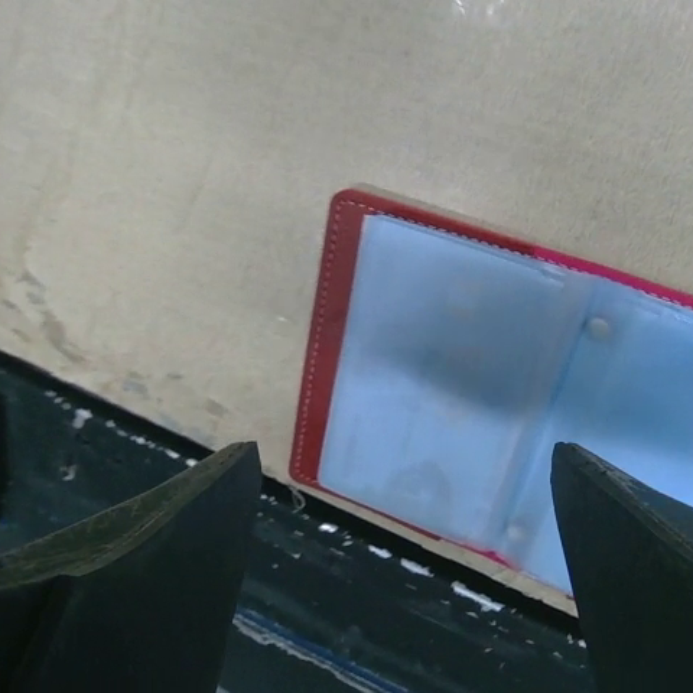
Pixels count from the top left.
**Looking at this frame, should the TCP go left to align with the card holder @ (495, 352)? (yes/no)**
No.

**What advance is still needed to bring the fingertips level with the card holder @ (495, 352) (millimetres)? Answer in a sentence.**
The fingertips would draw level with the card holder @ (495, 352) after a forward move of 38 mm.

